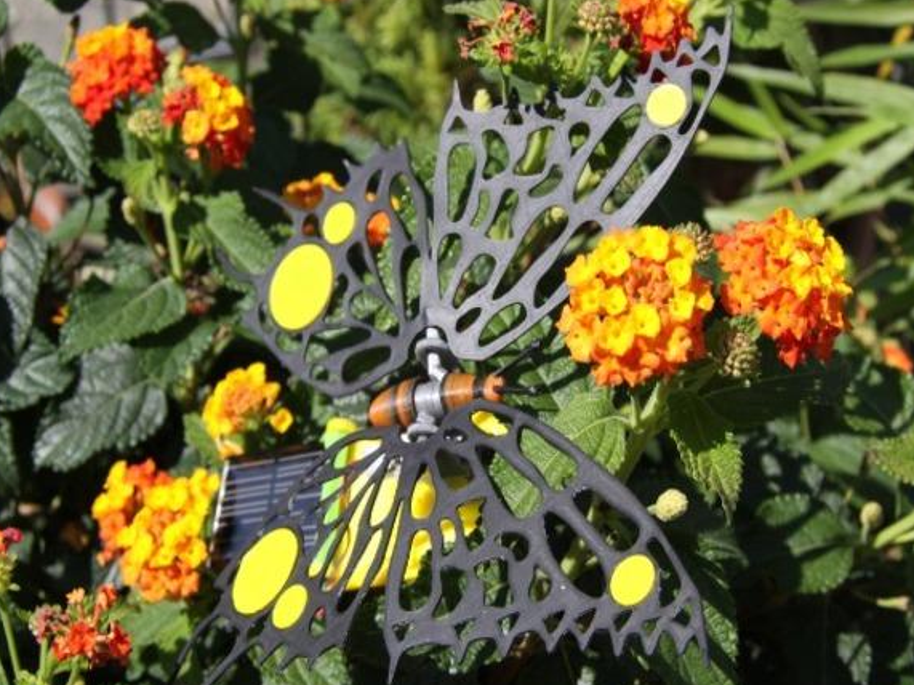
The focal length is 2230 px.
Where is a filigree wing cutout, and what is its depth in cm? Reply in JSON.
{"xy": [551, 196], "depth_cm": 51.9}
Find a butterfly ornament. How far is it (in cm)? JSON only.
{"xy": [457, 420], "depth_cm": 50.7}
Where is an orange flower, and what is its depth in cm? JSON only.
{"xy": [786, 282], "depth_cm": 49.9}
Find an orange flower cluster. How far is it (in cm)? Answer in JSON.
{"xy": [636, 306], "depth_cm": 47.3}
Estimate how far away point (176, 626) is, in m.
0.599
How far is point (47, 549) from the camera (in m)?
0.700
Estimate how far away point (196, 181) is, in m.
0.676
